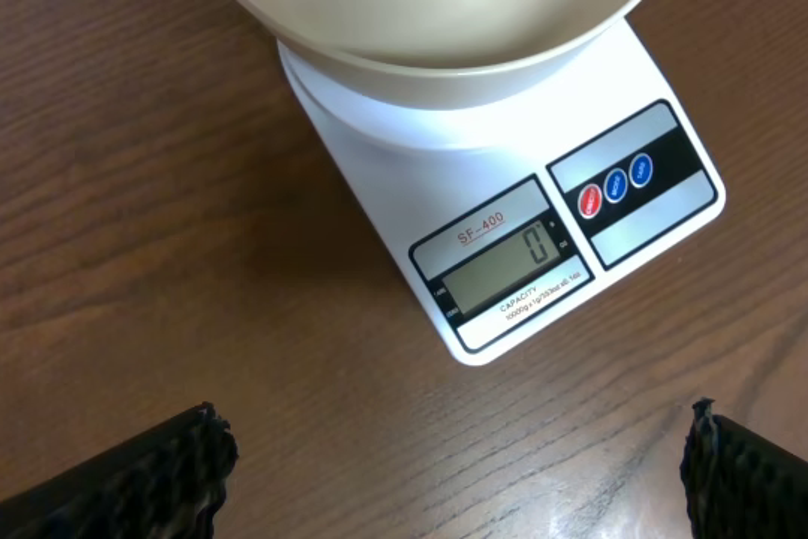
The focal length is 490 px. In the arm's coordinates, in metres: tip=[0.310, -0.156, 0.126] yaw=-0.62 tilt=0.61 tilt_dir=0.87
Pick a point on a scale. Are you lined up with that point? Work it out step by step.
Scale: pixel (528, 192)
Where the gripper would land if lowered vertically: (443, 384)
Gap right in the image ≈ 0.036 m
Gap up in the image ≈ 0.086 m
Image right, in the arm's axes = (cos(yaw), sin(yaw)) = (cos(-0.62), sin(-0.62)) = (0.814, -0.581)
Image up, in the arm's axes = (-sin(yaw), cos(yaw)) = (0.581, 0.814)
Move = gap right * image right + gap up * image up = 0.036 * (0.814, -0.581) + 0.086 * (0.581, 0.814) = (0.079, 0.049) m
Goal = tip + move = (0.310, -0.156) + (0.079, 0.049) = (0.389, -0.107) m
Length of the move = sqrt(0.079^2 + 0.049^2) = 0.093 m
Lined up (within 0.02 m)? 0.093 >= 0.02, so no
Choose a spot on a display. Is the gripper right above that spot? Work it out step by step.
Display: pixel (525, 253)
Where the gripper would land if lowered vertically: (443, 384)
Gap right in the image ≈ 0.034 m
Gap up in the image ≈ 0.059 m
Image right, in the arm's axes = (cos(yaw), sin(yaw)) = (cos(-0.62), sin(-0.62)) = (0.814, -0.581)
Image up, in the arm's axes = (-sin(yaw), cos(yaw)) = (0.581, 0.814)
Move = gap right * image right + gap up * image up = 0.034 * (0.814, -0.581) + 0.059 * (0.581, 0.814) = (0.062, 0.028) m
Goal = tip + move = (0.310, -0.156) + (0.062, 0.028) = (0.372, -0.128) m
Length of the move = sqrt(0.062^2 + 0.028^2) = 0.068 m
Lined up (within 0.02 m)? 0.068 >= 0.02, so no
